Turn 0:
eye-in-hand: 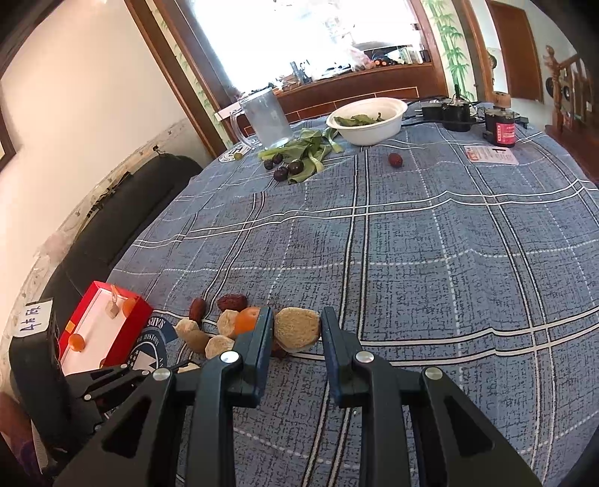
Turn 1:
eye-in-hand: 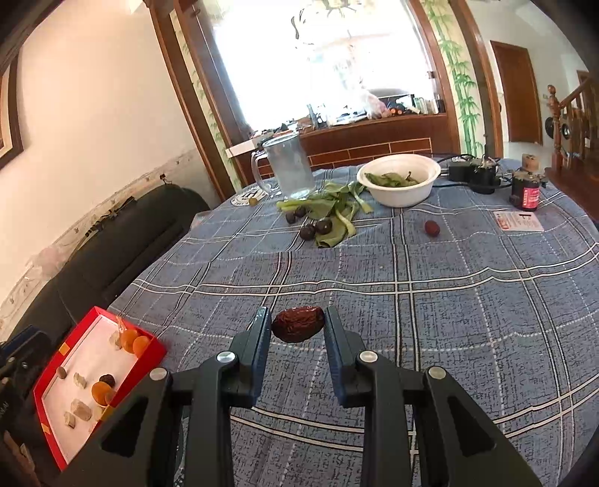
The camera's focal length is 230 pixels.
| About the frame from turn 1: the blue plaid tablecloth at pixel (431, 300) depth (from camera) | 7.7in |
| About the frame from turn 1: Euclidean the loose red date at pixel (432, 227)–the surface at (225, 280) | 11.9in |
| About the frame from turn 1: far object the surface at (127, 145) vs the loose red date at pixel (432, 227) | the surface at (127, 145) |
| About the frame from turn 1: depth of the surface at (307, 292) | 10.2in |
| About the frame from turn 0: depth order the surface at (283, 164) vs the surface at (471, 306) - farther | the surface at (283, 164) |
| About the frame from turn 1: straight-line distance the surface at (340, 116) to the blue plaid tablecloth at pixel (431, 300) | 45.7in |
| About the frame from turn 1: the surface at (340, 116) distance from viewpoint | 41.4in |
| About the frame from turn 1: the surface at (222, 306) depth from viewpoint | 11.2in |
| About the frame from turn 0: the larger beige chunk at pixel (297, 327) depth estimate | 4.3in |
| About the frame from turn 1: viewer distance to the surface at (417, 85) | 31.8in |
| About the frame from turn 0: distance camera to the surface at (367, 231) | 8.7in |
